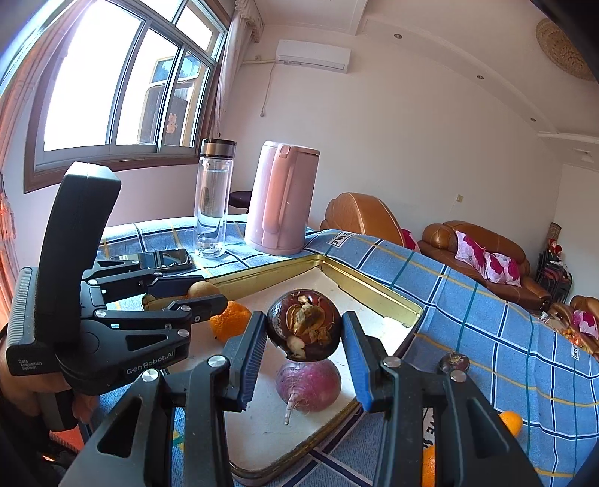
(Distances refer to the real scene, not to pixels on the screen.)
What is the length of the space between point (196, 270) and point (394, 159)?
2509 millimetres

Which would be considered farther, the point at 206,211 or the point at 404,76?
the point at 404,76

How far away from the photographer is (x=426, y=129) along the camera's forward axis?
206.6 centimetres

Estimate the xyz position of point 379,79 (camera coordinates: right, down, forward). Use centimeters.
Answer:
(86.4, -200.0, 188.9)

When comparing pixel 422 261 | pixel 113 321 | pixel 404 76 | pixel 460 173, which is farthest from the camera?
pixel 460 173

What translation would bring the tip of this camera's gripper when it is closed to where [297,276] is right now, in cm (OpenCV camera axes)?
(-0.8, -0.7, 23.3)

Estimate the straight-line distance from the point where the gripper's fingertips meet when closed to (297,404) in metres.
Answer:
0.068

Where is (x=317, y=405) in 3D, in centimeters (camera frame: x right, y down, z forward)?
(1.1, 10.7, 14.2)

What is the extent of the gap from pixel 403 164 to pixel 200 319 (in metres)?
2.667

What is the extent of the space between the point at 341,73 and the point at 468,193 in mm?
2104

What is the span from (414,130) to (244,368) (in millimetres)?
2820

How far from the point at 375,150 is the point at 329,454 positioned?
260.6 cm

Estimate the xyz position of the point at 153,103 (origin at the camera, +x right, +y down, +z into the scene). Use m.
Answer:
(-1.119, -1.160, 1.159)

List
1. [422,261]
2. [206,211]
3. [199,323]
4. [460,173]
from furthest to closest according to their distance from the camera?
[460,173]
[422,261]
[206,211]
[199,323]

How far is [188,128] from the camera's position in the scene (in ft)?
5.780

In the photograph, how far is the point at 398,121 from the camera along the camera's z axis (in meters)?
2.074

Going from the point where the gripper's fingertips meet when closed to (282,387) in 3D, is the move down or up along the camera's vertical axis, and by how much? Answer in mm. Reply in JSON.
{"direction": "down", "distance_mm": 62}

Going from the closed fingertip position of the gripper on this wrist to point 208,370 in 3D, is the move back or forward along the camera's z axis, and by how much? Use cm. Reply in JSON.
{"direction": "back", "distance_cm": 5.9}

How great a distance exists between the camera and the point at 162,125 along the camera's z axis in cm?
126.0

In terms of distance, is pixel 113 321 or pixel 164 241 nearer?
pixel 113 321

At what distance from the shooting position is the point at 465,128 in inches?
77.61

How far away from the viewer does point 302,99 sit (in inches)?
81.30

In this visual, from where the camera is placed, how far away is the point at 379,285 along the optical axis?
0.322 m

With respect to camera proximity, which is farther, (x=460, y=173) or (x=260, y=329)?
(x=460, y=173)

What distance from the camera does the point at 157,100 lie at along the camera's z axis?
117.5cm

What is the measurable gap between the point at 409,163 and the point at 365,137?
586mm

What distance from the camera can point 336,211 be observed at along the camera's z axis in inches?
70.22
